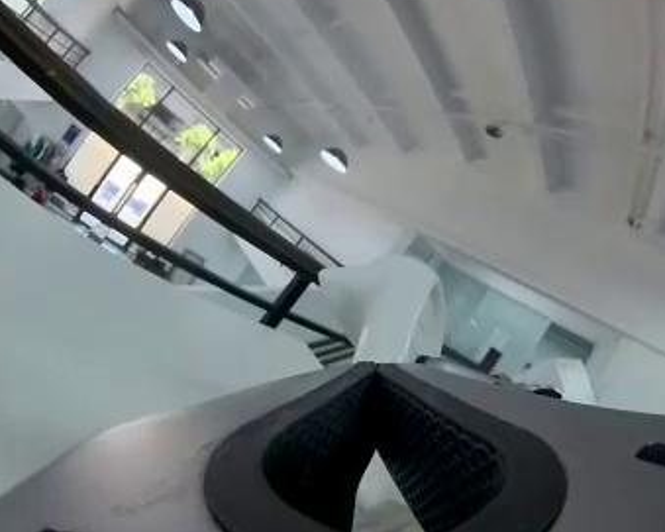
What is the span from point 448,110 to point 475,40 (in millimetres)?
1304

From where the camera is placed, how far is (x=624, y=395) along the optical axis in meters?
2.611

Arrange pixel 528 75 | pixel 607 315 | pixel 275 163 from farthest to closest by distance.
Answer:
pixel 275 163 → pixel 607 315 → pixel 528 75

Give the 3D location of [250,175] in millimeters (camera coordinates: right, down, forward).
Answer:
(-1983, -2096, 6755)

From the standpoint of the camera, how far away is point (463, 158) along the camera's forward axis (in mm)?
4504

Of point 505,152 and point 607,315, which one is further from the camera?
point 505,152

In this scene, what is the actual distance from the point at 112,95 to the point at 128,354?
275.98 inches

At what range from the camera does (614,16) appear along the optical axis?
3.980 feet

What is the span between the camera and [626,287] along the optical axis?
2598 millimetres

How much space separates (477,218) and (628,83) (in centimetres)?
281.5

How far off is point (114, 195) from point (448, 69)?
6443 millimetres

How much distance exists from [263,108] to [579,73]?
6140 millimetres

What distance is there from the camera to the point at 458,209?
447.0 centimetres

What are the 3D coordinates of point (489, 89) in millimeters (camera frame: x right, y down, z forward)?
(1931, -2174, 2963)

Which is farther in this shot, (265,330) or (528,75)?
(528,75)

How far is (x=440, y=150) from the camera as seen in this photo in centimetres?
475.7

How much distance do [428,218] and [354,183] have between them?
1869 mm

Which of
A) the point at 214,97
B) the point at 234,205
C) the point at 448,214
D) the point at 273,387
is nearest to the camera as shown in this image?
the point at 273,387

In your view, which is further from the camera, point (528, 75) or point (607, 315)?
point (607, 315)

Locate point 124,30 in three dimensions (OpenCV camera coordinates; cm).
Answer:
(-444.9, -458.0, 436.2)

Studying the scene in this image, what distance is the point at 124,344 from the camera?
0.473 metres

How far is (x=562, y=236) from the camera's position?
3.325m

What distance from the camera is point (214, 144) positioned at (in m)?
6.321
